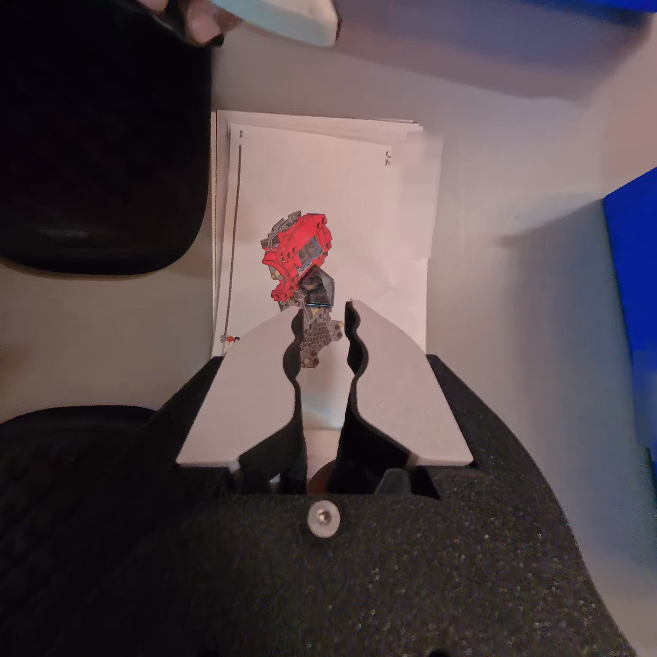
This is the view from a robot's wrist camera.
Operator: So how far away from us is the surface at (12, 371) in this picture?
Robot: 6.3 inches
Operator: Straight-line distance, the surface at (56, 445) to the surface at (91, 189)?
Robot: 5.4 inches
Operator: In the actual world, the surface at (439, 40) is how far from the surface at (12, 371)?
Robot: 13.0 inches
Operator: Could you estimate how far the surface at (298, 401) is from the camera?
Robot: 3.1 inches
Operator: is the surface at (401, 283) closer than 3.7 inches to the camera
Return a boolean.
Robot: False
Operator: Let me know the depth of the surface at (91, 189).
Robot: 5.8 inches
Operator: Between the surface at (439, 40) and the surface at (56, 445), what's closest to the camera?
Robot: The surface at (56, 445)
